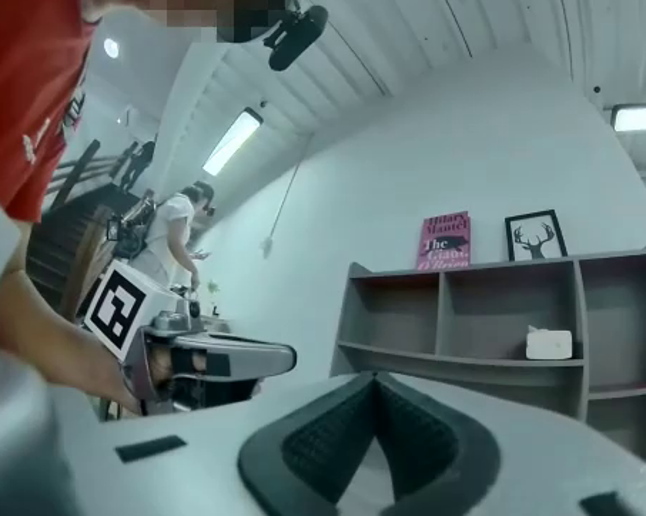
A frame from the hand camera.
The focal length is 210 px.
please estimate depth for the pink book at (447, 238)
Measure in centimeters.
58.0 cm

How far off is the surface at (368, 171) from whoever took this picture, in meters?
1.116 m

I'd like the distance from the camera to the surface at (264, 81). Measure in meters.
1.692 m

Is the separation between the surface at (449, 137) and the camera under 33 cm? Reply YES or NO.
NO

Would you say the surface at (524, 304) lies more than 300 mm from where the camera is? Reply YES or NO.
YES

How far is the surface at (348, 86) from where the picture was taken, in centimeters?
157.8 cm

